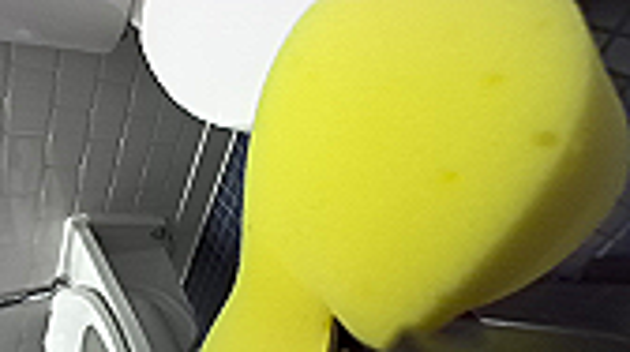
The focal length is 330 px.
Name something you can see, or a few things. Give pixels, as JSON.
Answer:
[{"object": "sponge", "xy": [421, 170]}]

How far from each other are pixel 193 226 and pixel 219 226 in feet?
0.418

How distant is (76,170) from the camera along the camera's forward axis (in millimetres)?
859

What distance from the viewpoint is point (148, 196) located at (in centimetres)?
104.4

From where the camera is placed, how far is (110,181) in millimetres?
936

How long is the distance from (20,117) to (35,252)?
40.9 centimetres

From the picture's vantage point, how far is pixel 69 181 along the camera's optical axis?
862 mm

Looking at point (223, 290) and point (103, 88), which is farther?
point (223, 290)

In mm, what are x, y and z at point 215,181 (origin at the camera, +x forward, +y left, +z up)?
(1188, 328, -10)

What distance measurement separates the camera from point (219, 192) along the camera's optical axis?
1.181 meters

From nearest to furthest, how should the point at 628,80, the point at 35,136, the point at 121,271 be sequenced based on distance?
the point at 628,80 → the point at 35,136 → the point at 121,271

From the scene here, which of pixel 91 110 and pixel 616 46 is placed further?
pixel 91 110

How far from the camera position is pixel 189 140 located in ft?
3.375

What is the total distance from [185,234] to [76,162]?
0.479 meters

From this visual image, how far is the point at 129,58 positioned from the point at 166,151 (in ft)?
0.958

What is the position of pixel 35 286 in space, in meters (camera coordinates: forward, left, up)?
(0.960, 0.800, -0.318)

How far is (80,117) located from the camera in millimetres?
798

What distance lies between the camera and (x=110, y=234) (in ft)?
3.227
